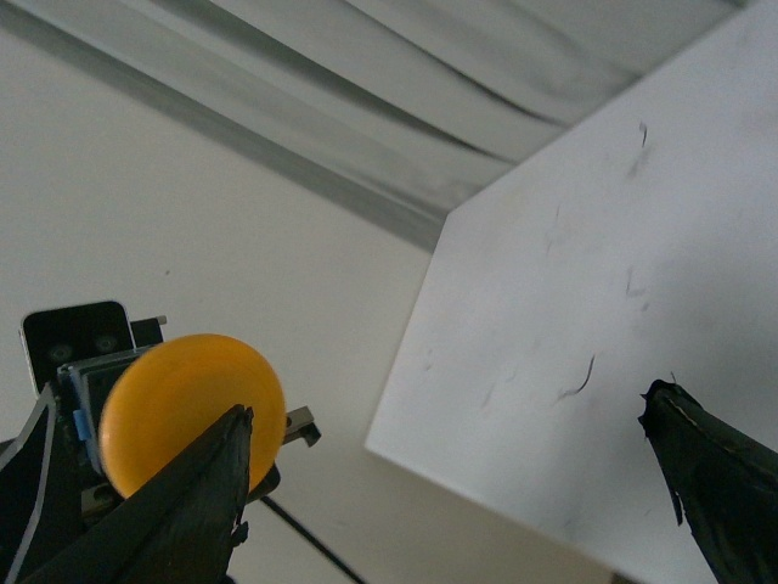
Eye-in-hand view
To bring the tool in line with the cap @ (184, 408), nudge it left.
